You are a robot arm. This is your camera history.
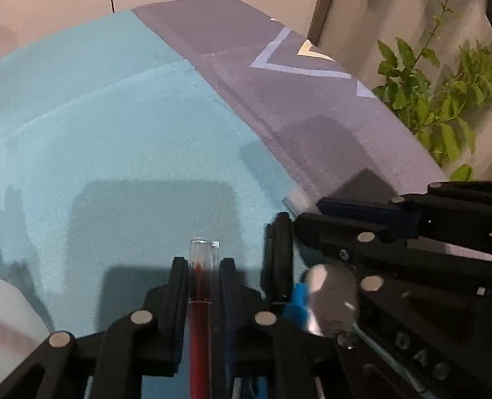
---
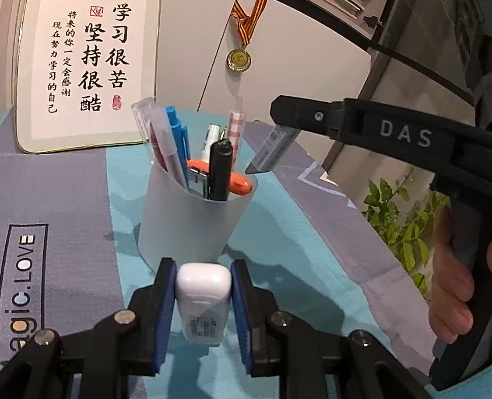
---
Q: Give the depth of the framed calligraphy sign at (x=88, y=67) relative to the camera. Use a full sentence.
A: Seen from the camera, the framed calligraphy sign at (x=88, y=67) lies at a depth of 26.1 centimeters.
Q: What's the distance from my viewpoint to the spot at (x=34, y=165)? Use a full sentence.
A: The spot at (x=34, y=165) sits 23.2 centimeters from the camera.
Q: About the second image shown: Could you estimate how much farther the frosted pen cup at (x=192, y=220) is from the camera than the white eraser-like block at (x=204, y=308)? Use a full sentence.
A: The frosted pen cup at (x=192, y=220) sits deeper in the scene than the white eraser-like block at (x=204, y=308), by 5.9 centimeters.
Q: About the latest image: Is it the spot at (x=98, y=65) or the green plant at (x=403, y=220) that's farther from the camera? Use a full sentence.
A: When the spot at (x=98, y=65) and the green plant at (x=403, y=220) are compared by camera distance, the farther is the green plant at (x=403, y=220).
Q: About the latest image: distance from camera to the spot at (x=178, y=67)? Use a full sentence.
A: The spot at (x=178, y=67) is at a depth of 60.1 centimeters.
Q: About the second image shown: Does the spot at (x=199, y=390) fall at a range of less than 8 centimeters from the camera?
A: No
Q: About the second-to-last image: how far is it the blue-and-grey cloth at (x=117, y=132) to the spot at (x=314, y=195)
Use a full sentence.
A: The segment joining the blue-and-grey cloth at (x=117, y=132) and the spot at (x=314, y=195) has a length of 13.4 centimeters.
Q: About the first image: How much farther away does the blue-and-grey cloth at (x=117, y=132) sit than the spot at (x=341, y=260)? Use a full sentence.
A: Along the optical axis, the blue-and-grey cloth at (x=117, y=132) is offset behind the spot at (x=341, y=260) by 5.0 centimeters.
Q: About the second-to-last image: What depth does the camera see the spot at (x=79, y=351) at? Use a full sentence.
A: The spot at (x=79, y=351) appears at a camera distance of 5.7 centimeters.
